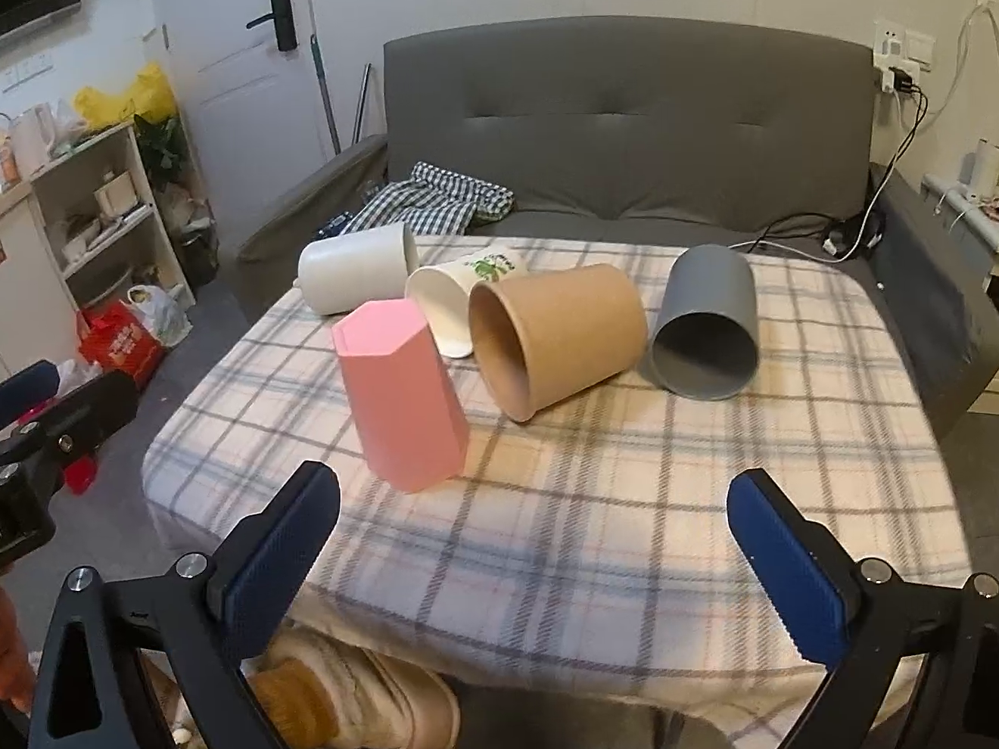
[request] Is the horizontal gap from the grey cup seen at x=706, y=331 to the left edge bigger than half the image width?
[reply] yes
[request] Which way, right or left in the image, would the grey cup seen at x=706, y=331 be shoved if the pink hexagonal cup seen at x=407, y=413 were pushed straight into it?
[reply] right
